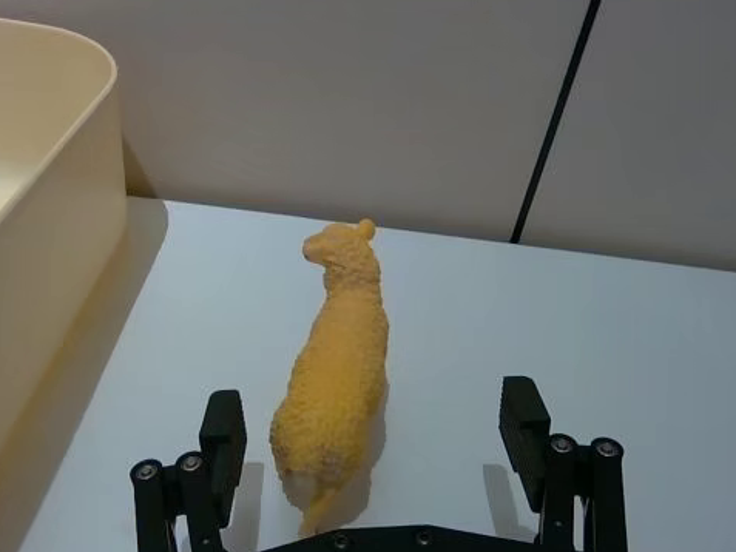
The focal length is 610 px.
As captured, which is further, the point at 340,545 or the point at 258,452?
the point at 258,452

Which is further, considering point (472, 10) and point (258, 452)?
point (472, 10)

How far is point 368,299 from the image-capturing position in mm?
189

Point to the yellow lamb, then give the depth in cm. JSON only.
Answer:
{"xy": [338, 367], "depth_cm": 17.1}

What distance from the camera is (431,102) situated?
0.268m

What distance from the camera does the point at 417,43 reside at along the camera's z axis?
250mm

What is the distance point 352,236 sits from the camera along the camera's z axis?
0.638 ft

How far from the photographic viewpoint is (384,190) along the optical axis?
0.303 meters

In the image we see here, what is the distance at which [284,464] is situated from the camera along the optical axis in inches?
6.39

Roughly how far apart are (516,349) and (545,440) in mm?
102

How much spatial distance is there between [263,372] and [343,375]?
72 millimetres

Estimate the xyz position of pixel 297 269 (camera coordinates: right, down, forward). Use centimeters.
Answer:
(-3.3, -0.3, 28.0)

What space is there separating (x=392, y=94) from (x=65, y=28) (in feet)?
0.469

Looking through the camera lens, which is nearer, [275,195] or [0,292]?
[0,292]

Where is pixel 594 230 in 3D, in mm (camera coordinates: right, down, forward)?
(115, -23, 311)

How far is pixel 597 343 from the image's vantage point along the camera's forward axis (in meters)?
0.269

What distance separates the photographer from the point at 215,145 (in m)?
0.292

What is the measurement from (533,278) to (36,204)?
8.42 inches
